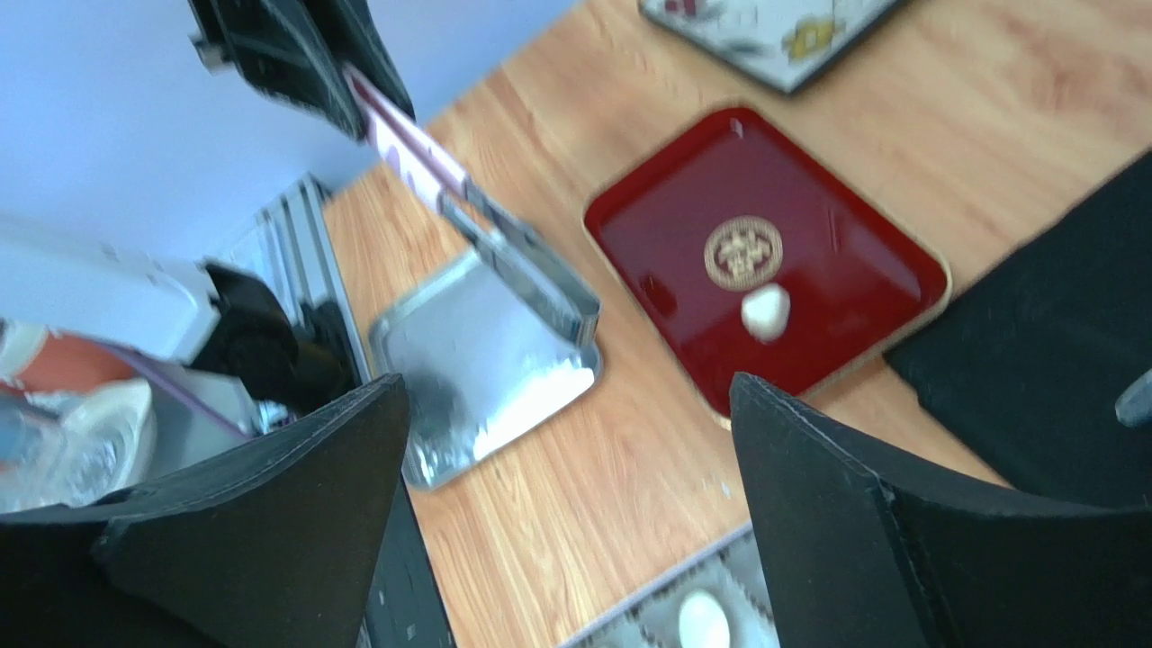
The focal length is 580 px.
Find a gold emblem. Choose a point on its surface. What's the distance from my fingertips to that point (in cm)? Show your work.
Where the fingertips would meet: pixel (565, 388), depth ~ 14.9 cm
Gold emblem: pixel (745, 246), depth ~ 42.5 cm
Ahead = object depth - fingertip depth = 42.5 - 14.9 = 27.6 cm
Right of the fingertips ~ 13.0 cm
Down from the fingertips ~ -7.3 cm
Straight-line distance = sqrt(ahead**2 + right**2 + down**2) = sqrt(27.6**2 + 13.0**2 + (-7.3)**2) = 31.4 cm
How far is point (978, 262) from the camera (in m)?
0.354
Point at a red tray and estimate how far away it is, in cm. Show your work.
Location: (866, 282)
Edge pixels: (658, 329), (853, 192)
Size in pixels = sqrt((853 - 658)**2 + (329 - 192)**2) = 238 px
Actual size ~ 16.5 cm
Distance from the camera = focal length * actual size / size in pixels = 580 * 16.5 / 238 = 40.2 cm
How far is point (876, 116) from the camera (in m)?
0.427
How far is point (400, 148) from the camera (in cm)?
24.9
